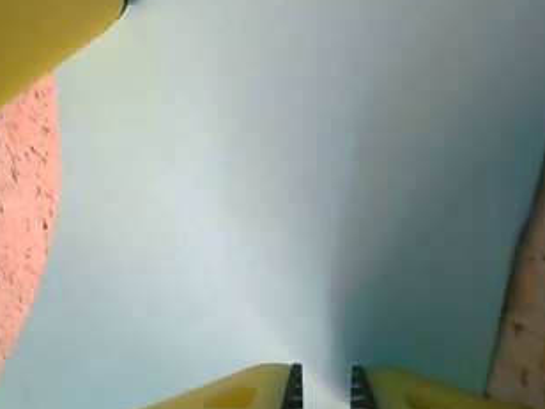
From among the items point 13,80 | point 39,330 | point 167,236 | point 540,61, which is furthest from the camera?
point 39,330

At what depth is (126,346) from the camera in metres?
0.153

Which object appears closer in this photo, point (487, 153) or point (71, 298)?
point (487, 153)

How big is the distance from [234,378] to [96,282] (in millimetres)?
74

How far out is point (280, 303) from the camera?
103 mm

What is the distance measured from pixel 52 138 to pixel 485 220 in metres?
0.101

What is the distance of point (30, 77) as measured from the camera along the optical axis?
0.091 metres

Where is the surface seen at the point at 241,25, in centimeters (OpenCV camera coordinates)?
(-0.4, -2.3, 8.7)

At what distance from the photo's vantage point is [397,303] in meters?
0.085

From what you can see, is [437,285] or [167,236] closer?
[437,285]

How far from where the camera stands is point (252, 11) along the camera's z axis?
85 mm

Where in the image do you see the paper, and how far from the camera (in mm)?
[353, 27], 74 mm

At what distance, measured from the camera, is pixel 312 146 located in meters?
0.086

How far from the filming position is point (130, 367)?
156 mm

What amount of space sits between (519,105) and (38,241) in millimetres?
136

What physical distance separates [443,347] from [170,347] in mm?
69

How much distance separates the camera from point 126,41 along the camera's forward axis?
0.360ft

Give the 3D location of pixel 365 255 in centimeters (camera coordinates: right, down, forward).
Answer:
(1.2, 0.6, 8.6)
